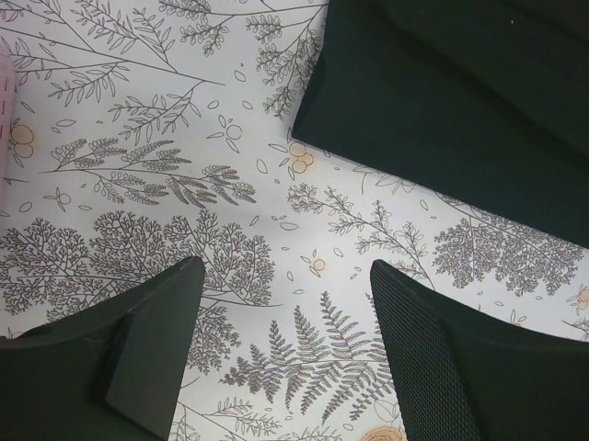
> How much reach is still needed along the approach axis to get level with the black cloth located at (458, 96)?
~11.2 cm.
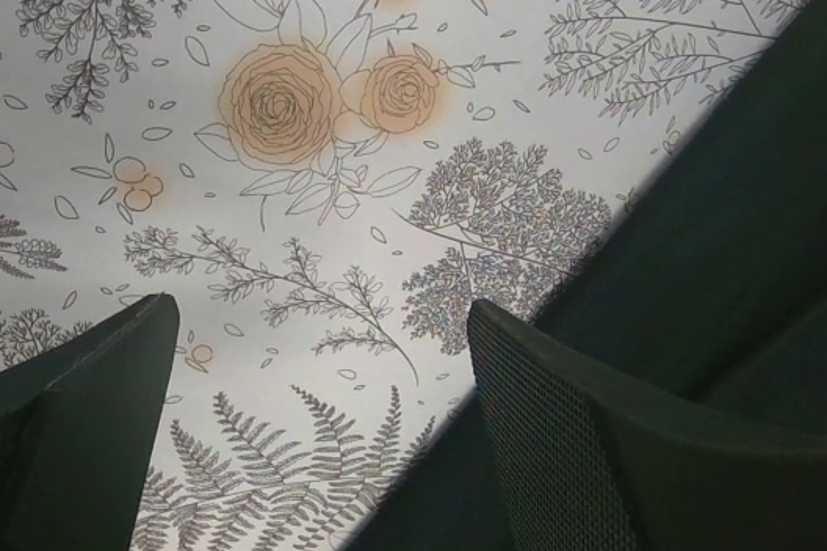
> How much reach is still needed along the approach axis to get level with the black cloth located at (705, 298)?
~7.0 cm.
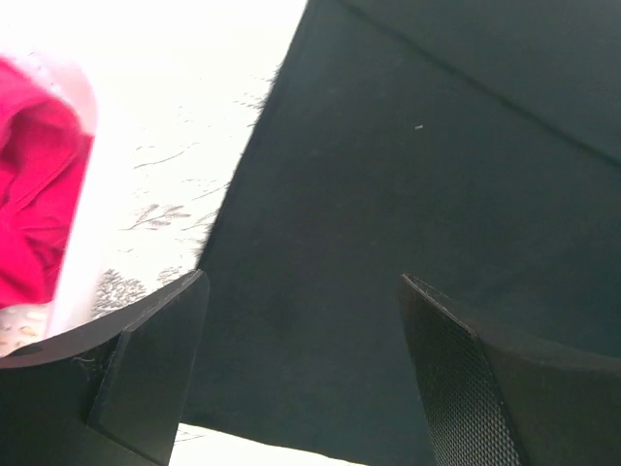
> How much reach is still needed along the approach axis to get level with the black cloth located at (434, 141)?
~13.4 cm.
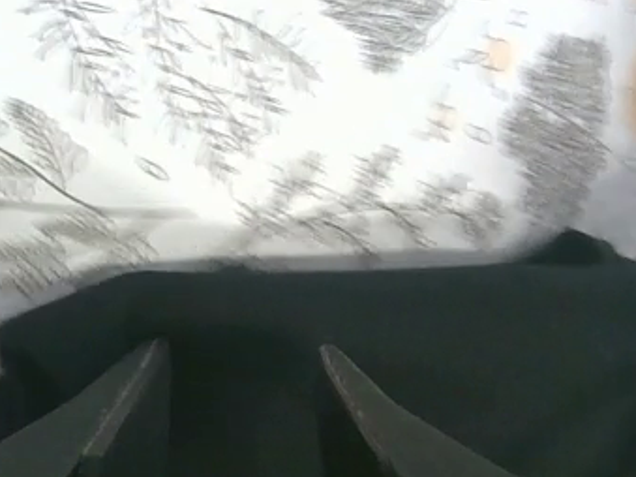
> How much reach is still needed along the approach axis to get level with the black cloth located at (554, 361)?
~4.4 cm.
